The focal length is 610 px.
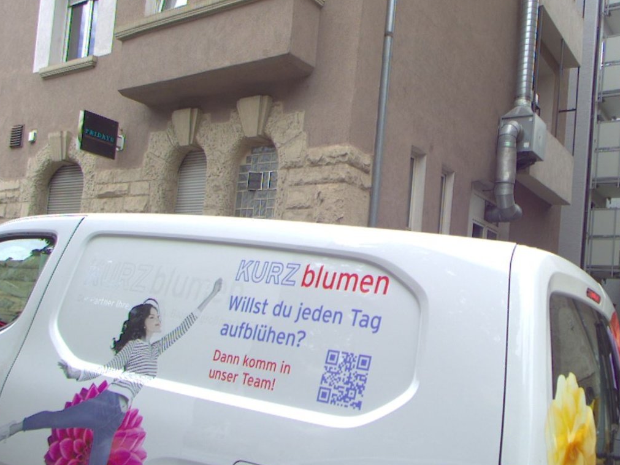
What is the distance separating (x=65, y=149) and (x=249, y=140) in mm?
4534

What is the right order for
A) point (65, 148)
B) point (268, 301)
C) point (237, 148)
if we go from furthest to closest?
point (65, 148), point (237, 148), point (268, 301)

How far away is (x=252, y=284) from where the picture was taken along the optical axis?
2.07 m

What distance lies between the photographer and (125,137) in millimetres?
10903

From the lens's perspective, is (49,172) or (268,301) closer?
(268,301)

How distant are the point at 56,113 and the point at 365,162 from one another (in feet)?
23.5

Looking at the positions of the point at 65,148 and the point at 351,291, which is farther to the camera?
the point at 65,148

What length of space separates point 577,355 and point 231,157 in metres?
7.93

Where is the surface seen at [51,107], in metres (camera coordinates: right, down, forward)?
(-4.84, -2.23, 12.53)

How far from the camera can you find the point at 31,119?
1295cm

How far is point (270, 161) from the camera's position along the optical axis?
8906 mm

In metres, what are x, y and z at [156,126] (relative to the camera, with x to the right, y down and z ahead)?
(-2.44, -1.62, 10.42)

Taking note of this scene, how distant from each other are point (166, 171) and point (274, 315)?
28.5ft

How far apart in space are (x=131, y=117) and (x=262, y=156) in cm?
304

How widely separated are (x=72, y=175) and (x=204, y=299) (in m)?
11.0

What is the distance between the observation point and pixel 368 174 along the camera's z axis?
801 cm

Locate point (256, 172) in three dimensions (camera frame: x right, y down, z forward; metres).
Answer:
(-0.73, -0.81, 9.00)

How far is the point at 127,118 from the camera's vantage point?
10955 millimetres

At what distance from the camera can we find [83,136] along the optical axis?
34.4 ft

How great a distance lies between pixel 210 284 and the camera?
217cm

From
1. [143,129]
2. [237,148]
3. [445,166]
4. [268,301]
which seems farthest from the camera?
[143,129]

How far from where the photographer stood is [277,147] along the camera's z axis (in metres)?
8.61

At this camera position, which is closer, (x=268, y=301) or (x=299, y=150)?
(x=268, y=301)
